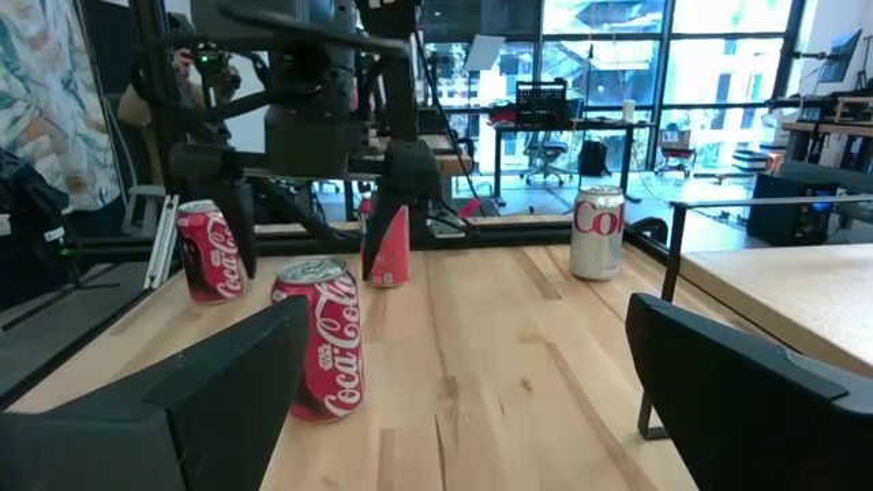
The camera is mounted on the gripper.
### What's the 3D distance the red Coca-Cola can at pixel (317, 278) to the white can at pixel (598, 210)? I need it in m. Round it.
Just about 0.41 m.

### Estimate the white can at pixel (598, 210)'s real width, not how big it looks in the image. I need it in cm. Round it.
Probably around 6 cm.

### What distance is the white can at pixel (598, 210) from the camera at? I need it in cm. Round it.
The white can at pixel (598, 210) sits about 59 cm away.

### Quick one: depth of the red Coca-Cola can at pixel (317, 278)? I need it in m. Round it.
Roughly 0.33 m.

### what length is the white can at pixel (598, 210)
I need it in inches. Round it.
I'd guess 5 in.

